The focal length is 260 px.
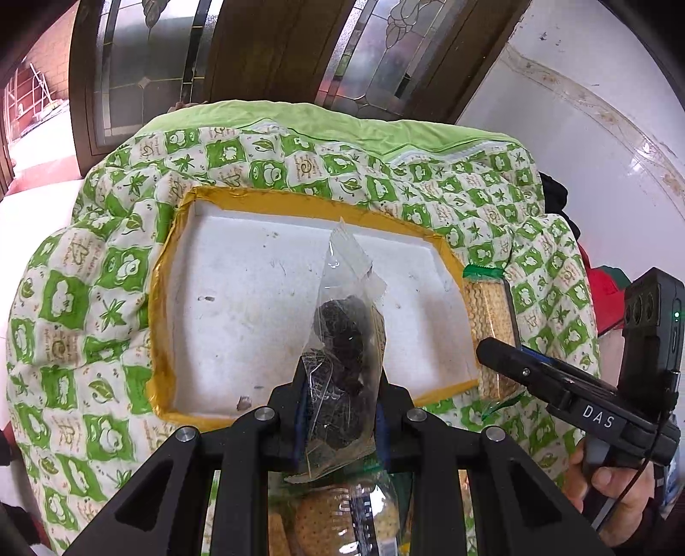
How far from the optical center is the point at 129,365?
0.456 feet

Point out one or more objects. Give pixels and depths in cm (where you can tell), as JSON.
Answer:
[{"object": "cracker pack", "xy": [488, 316], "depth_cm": 15.7}, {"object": "round biscuit", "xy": [321, 526]}]

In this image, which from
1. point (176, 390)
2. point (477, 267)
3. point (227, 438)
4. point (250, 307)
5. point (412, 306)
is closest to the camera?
point (227, 438)

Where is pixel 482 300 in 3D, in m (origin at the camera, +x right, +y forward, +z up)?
(0.100, 0.161, -0.004)

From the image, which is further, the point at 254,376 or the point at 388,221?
the point at 388,221

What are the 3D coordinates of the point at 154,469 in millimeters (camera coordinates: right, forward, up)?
(-50, 45, -47)

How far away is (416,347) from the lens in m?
0.253

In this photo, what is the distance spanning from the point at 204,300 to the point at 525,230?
0.446 m

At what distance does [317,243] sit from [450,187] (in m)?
0.314

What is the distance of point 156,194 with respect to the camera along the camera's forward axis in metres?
0.172

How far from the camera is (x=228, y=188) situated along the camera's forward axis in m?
0.203

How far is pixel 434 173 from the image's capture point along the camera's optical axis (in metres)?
0.435

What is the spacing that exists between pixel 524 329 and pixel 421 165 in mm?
326

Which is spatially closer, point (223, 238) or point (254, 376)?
point (254, 376)

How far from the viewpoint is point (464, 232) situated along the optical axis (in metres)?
0.334

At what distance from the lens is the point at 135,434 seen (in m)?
0.117

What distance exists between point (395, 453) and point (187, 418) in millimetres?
111

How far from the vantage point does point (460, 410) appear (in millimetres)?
233
